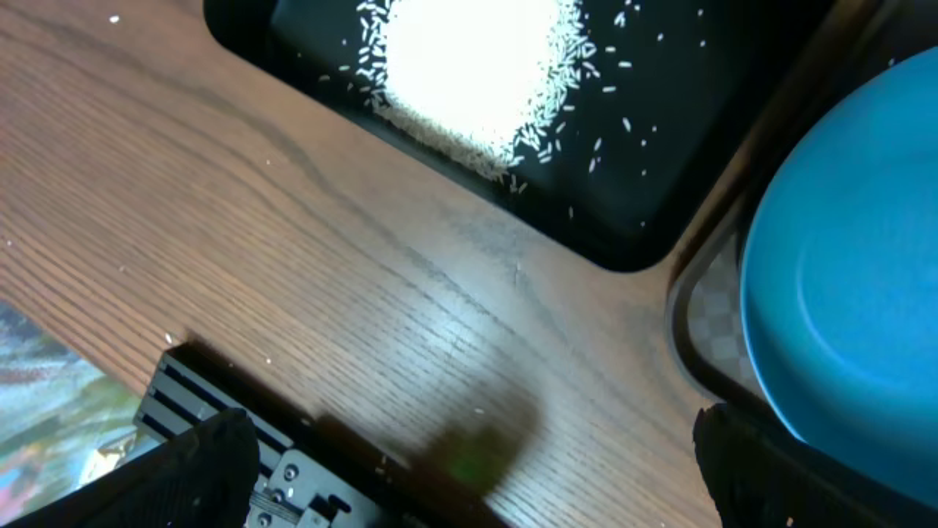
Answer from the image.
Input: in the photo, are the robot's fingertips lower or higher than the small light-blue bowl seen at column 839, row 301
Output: lower
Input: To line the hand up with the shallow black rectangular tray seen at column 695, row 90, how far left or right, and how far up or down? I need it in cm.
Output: 11.4 cm to the right, 4.6 cm up
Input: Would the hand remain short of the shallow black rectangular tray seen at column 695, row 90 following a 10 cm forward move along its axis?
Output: yes
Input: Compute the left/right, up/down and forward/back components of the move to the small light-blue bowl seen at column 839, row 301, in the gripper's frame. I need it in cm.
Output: 18.7 cm to the right, 5.0 cm down, 13.7 cm forward
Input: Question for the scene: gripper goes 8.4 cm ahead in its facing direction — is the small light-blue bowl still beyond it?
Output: yes
